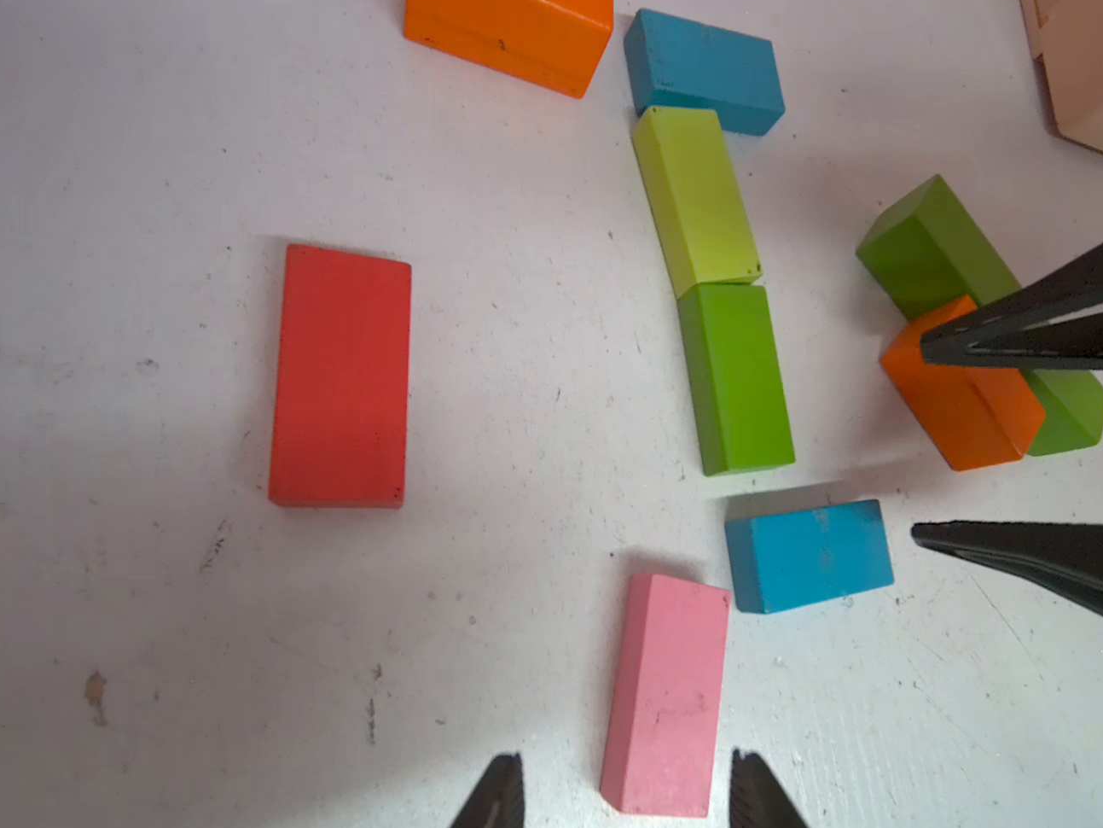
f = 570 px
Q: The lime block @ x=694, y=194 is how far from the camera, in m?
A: Roughly 0.197 meters.
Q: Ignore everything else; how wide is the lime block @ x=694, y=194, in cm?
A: 3.3 centimeters
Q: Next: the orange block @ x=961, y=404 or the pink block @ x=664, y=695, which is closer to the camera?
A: That's the pink block.
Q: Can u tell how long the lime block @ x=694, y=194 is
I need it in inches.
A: Approximately 2.4 inches.
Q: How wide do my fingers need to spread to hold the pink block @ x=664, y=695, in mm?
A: The pink block @ x=664, y=695: about 31 millimeters.
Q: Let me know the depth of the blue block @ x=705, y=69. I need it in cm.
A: 20.9 centimeters from the camera.
